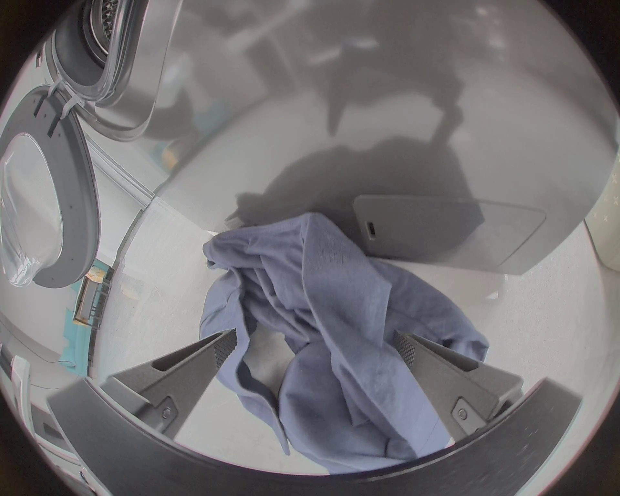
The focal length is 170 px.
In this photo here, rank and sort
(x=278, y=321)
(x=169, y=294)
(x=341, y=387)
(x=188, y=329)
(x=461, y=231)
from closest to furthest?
(x=461, y=231)
(x=341, y=387)
(x=278, y=321)
(x=188, y=329)
(x=169, y=294)

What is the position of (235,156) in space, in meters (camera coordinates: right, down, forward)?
(-0.055, -0.067, 0.108)

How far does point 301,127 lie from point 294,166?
0.094 feet

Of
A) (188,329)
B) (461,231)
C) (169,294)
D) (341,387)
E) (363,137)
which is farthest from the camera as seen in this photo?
(169,294)

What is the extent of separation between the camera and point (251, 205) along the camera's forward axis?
17.1 cm

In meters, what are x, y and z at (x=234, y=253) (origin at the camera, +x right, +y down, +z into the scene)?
(-0.093, 0.007, 0.196)

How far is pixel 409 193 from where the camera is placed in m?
0.084

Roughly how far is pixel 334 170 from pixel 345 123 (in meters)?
0.030

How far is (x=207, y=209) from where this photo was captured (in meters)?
0.234

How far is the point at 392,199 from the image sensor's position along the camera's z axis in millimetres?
93

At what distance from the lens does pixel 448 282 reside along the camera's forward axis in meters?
0.149

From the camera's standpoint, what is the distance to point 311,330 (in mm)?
145

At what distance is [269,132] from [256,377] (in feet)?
0.845

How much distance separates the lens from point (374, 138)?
65 mm

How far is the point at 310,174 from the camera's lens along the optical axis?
10.2 centimetres

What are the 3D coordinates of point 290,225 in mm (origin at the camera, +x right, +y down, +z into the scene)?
(-18, -20, 149)

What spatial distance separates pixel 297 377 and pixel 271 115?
0.191 meters

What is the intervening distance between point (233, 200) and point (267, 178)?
0.075 metres

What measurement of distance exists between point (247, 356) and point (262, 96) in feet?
0.882

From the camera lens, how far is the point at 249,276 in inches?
7.75

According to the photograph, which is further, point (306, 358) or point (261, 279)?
point (261, 279)

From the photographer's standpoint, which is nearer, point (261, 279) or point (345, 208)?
point (345, 208)

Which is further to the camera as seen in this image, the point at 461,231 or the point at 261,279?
the point at 261,279
